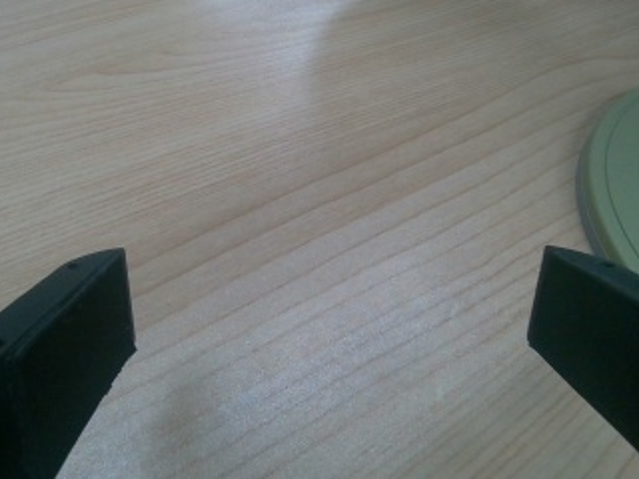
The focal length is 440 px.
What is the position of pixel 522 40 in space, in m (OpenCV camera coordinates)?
(0.097, -0.096, 0.216)

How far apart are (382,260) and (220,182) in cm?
6.4

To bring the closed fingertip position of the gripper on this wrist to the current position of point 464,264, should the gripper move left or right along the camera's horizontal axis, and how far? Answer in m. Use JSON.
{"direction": "right", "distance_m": 0.047}

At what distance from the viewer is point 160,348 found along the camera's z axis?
0.405ft

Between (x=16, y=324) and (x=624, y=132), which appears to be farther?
(x=624, y=132)

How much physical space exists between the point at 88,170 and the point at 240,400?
103mm

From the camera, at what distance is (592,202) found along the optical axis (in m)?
0.155

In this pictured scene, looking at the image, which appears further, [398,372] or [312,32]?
[312,32]

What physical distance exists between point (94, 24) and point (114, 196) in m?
0.112

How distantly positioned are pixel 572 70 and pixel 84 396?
230 mm

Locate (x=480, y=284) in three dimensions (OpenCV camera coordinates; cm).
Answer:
(5.1, 1.4, 14.3)

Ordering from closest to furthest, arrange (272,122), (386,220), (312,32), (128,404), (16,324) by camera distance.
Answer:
(16,324) < (128,404) < (386,220) < (272,122) < (312,32)

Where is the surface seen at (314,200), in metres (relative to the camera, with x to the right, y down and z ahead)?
(-0.002, -0.014, 0.156)

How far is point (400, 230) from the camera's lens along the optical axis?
0.498ft

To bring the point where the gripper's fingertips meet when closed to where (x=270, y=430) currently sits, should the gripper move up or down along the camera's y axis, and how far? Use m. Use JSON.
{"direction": "down", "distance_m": 0.043}

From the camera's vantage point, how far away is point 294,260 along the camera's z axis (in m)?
0.142

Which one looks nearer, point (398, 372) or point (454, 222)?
point (398, 372)

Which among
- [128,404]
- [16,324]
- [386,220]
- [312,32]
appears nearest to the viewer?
[16,324]

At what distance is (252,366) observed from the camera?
4.84 inches

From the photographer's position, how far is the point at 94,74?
185 millimetres

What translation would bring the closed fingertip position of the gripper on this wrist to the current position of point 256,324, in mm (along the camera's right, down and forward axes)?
(-19, 18, 16)

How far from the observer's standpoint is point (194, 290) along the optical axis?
134 mm

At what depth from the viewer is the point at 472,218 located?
15.7 cm

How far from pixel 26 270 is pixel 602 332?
153mm

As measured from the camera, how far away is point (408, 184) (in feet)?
0.534

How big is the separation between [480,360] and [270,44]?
6.39 inches

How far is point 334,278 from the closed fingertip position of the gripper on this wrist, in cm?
2.7
